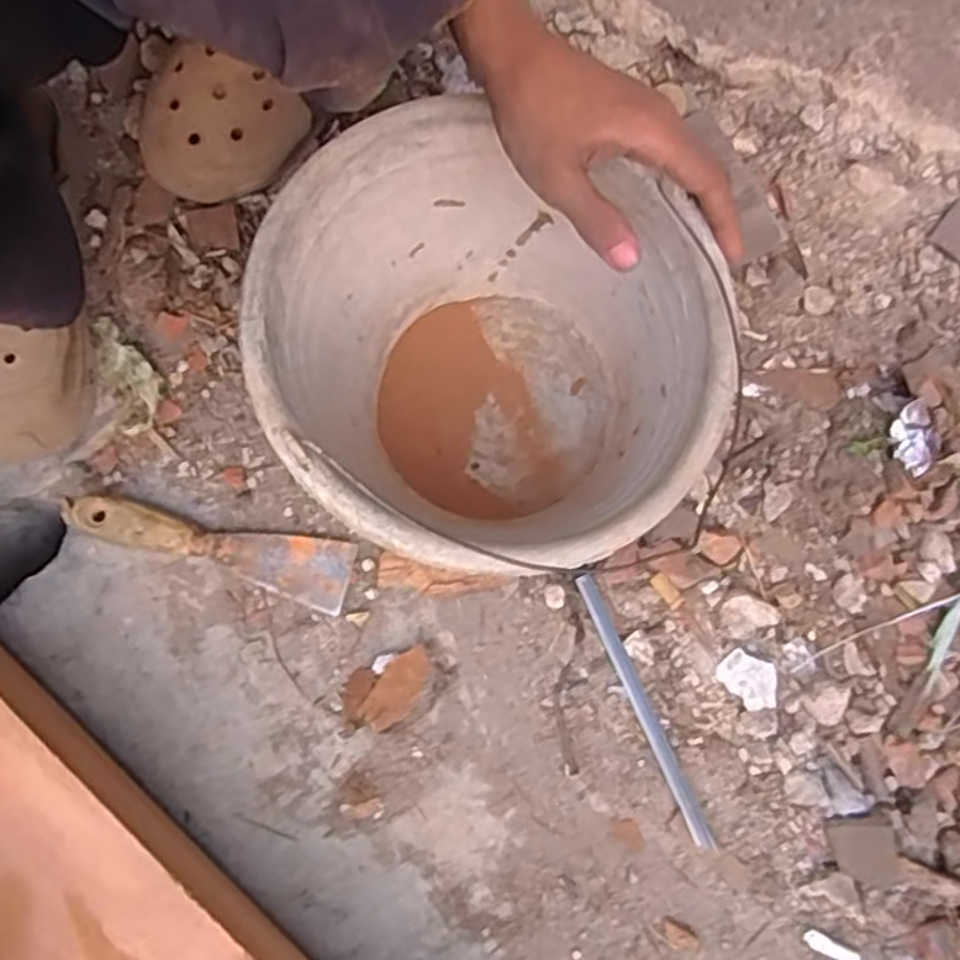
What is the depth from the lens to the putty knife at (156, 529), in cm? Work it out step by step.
Opposite edges: (61, 509), (351, 581)
True size parallel to the image plane ≈ 19.7 cm
Apparent size = sqrt((351 - 61)^2 + (581 - 509)^2) = 299 px
Focal length ≈ 840 px
Depth = focal length * true size / apparent size = 840 * 19.7 / 299 = 55.3 cm
